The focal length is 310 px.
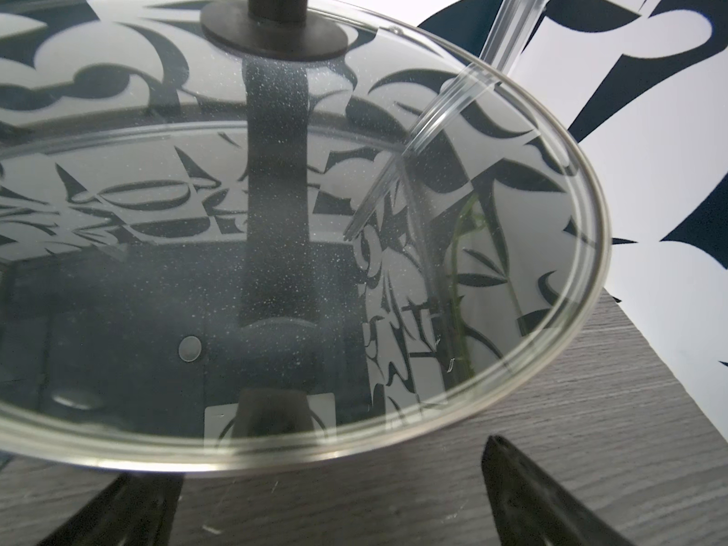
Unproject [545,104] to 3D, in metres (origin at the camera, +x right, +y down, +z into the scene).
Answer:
(0.208, -0.180, 0.372)

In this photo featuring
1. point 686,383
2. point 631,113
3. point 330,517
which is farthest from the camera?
point 631,113

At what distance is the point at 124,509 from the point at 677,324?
0.36 metres

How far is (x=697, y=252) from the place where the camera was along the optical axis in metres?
0.26

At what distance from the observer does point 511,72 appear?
0.42m

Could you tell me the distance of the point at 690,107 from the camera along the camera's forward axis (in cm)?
25.7

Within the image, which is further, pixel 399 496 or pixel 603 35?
pixel 603 35

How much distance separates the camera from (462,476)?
143 mm

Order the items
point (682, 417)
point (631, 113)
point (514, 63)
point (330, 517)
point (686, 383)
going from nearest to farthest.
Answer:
point (330, 517) → point (682, 417) → point (686, 383) → point (631, 113) → point (514, 63)

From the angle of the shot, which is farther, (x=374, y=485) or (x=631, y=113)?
(x=631, y=113)

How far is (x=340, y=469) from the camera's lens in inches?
5.23

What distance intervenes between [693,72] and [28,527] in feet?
1.51

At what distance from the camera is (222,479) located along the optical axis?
0.396ft

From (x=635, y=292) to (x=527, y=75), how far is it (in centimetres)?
26.6

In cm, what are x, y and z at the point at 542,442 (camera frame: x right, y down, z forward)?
(9.0, 8.0, 16.2)

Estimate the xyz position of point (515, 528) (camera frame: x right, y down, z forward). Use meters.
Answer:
(0.039, 0.062, 0.082)

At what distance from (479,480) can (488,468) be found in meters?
0.06

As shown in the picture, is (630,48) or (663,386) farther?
(630,48)

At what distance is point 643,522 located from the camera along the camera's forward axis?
0.490ft

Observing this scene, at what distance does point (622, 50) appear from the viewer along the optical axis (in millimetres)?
299

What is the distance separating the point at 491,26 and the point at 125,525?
1.697 feet

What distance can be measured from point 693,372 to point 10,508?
0.41 metres

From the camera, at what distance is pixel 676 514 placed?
155mm
